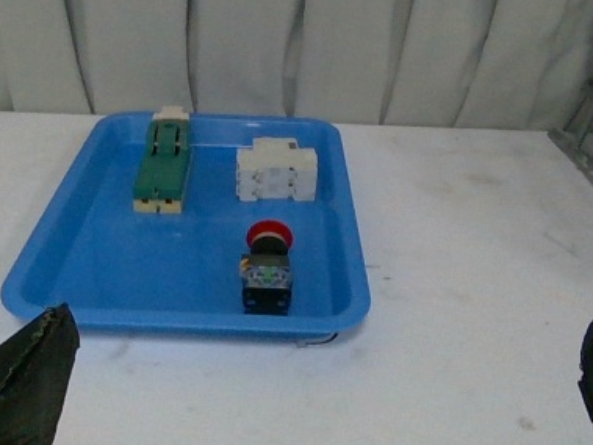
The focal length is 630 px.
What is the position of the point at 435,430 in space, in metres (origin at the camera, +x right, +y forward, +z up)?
(0.087, 0.405, -0.130)

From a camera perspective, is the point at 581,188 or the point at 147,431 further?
the point at 581,188

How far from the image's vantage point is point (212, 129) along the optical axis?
0.675 m

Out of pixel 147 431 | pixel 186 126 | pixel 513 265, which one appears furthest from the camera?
pixel 186 126

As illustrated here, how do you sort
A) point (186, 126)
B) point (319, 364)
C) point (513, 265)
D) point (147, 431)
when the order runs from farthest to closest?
point (186, 126) > point (513, 265) > point (319, 364) > point (147, 431)

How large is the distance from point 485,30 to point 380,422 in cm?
45.8

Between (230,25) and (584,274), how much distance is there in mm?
419

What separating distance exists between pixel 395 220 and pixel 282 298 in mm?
177

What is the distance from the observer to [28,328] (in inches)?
3.50

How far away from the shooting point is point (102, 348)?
43.9 centimetres

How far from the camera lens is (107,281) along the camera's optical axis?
49.6 centimetres

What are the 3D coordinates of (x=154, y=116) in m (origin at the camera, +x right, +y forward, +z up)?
(-0.147, 0.633, 0.109)

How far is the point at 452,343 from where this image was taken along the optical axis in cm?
46.7

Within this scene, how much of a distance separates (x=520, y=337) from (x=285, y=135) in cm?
32.1

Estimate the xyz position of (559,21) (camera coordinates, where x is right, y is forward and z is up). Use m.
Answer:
(0.278, 0.661, 0.213)

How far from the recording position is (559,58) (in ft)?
2.288

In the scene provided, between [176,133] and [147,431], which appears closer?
[147,431]

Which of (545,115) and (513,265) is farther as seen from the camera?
(545,115)

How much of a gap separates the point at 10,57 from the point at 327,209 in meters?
0.394

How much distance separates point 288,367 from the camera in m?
0.438

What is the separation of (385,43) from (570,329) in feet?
1.154

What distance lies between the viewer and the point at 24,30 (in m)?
0.645

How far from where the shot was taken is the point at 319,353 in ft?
1.478
